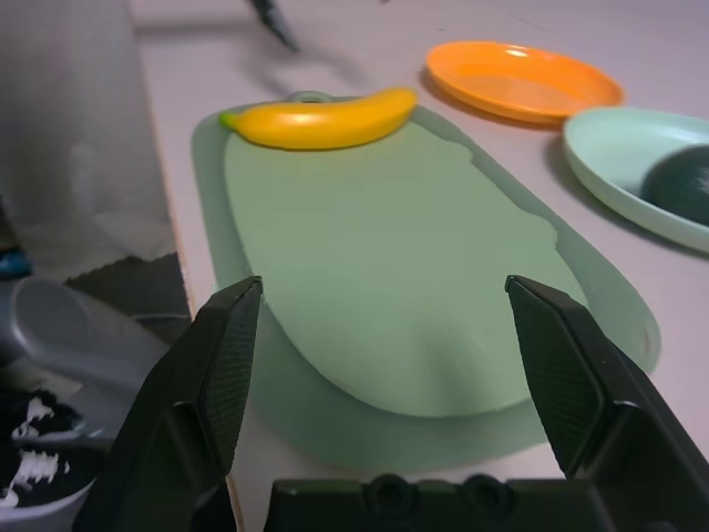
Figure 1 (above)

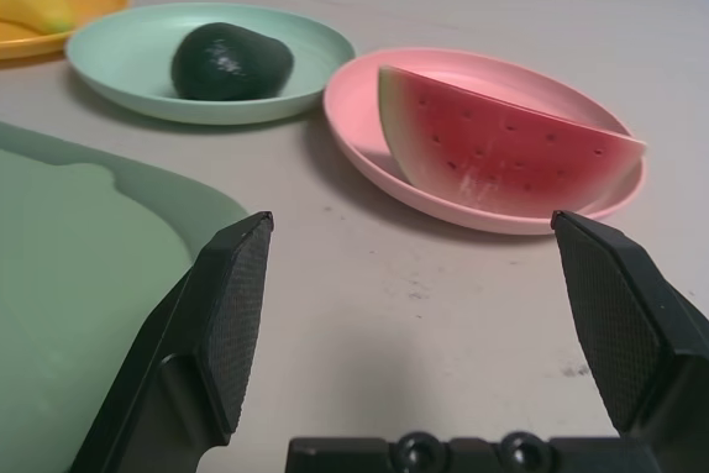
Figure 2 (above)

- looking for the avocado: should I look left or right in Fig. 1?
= right
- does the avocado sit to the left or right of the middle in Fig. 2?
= left
